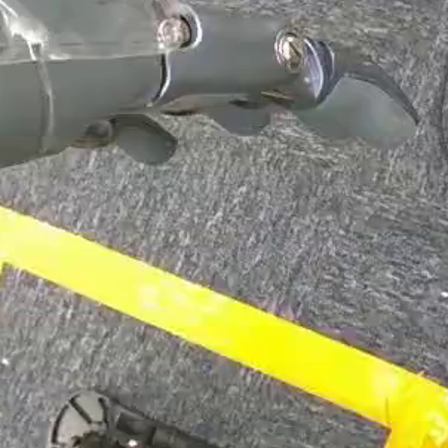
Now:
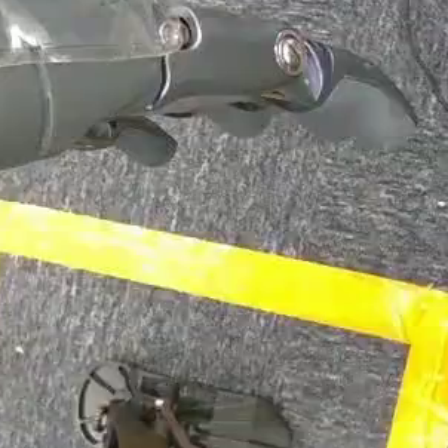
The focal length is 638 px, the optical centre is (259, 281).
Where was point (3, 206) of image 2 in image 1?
[16, 218]
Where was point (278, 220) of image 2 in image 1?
[281, 281]
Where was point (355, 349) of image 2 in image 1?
[335, 423]
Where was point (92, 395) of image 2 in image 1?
[68, 421]
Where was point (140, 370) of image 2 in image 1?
[119, 405]
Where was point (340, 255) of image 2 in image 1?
[336, 327]
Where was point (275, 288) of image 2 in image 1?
[267, 348]
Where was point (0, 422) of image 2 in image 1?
out of view
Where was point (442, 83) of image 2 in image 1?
out of view
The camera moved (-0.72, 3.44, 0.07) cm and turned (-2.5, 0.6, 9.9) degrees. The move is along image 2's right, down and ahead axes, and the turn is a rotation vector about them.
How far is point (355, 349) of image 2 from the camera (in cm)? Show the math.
Match in image 1: (335, 423)
Lens distortion: small
With the camera's turn undone = (335, 423) rotated by (2.5, -0.6, -9.9) degrees = (348, 380)
Shift in y = 380 - 349 = 31 px
Pixels from centre = 380 - 281 = 99 px
Depth = (focal length * move down - pixels from centre * move ahead) / shift = (638 * 3.44 - 99 * 0.07) / 31 = (2194.72 - 6.93) / 31 = 2187.79 / 31 = 70.6 cm
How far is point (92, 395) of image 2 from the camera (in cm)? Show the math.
Match in image 1: (68, 421)
Lens distortion: small
With the camera's turn undone = (68, 421) rotated by (2.5, -0.6, -9.9) degrees = (87, 424)
Shift in y = 424 - 395 = 29 px
Pixels from centre = 424 - 281 = 143 px
Depth = (focal length * move down - pixels from centre * move ahead) / shift = (638 * 3.44 - 143 * 0.07) / 29 = (2194.72 - 10.01) / 29 = 2184.71 / 29 = 75.3 cm
